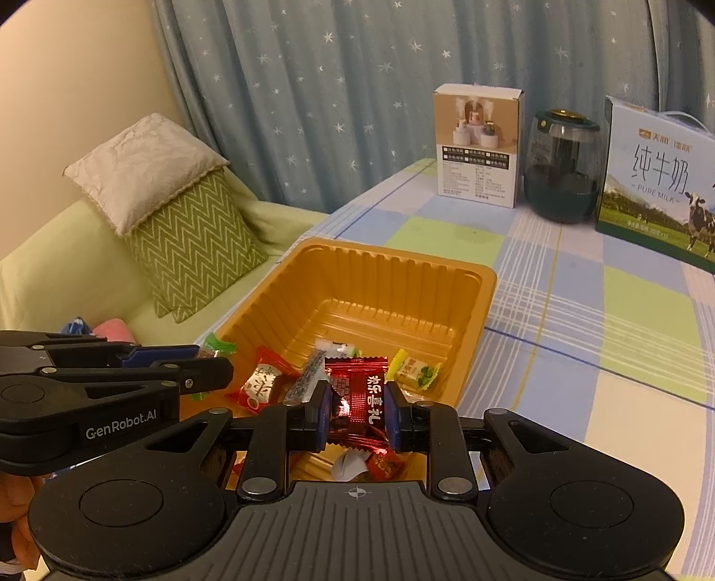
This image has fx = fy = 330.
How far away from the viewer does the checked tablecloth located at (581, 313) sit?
About 30.3cm from the camera.
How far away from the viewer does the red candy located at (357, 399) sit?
About 14.1cm from the camera.
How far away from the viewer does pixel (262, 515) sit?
About 4.8cm from the camera.
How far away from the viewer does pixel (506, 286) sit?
About 35.2cm from the camera.
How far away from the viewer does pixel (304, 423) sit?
About 9.2cm from the camera.
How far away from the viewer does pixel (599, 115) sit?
About 41.3cm from the camera.
